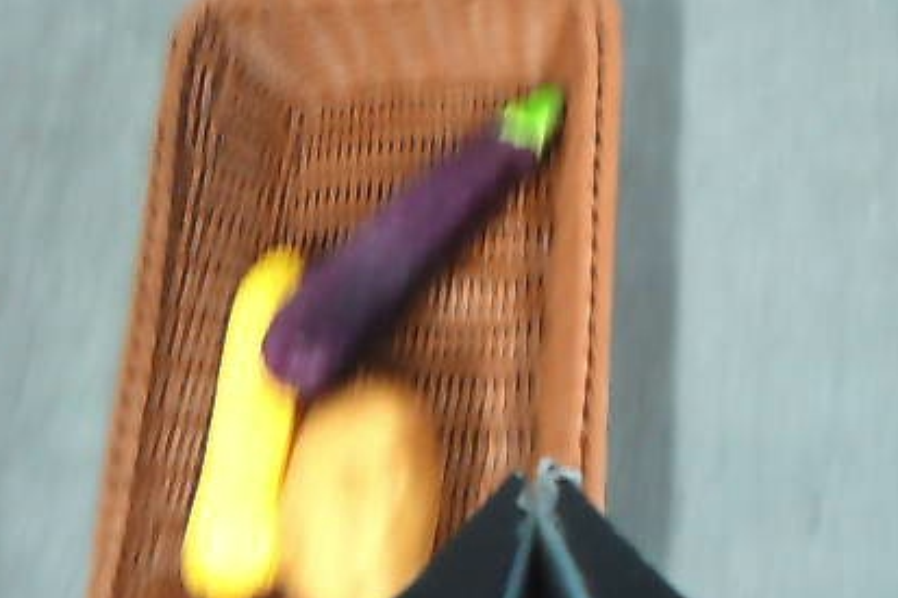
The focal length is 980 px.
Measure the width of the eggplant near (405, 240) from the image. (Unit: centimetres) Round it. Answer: I'd put it at 3 centimetres.
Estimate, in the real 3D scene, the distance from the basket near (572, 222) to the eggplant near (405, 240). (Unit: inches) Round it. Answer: Estimated: 3 inches.
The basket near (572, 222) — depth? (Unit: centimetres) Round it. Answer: 39 centimetres or so.
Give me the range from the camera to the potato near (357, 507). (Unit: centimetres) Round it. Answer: Roughly 35 centimetres from the viewpoint.
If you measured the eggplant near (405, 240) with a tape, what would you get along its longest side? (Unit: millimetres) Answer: I'd say 170 millimetres.
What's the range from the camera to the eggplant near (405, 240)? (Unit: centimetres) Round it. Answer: About 38 centimetres from the camera.
